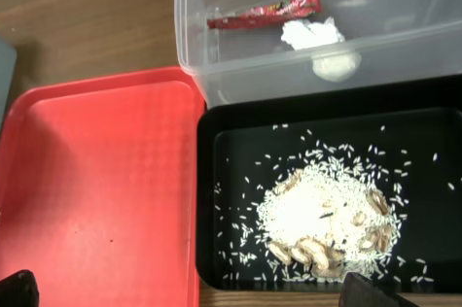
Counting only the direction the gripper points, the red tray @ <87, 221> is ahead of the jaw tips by 24.6 centimetres.
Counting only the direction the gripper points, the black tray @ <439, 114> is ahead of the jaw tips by 23.4 centimetres.
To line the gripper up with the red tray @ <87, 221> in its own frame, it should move 12.3 centimetres to the left and 14.1 centimetres down.
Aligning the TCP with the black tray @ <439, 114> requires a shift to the right.
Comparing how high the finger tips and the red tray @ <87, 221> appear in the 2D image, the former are lower.
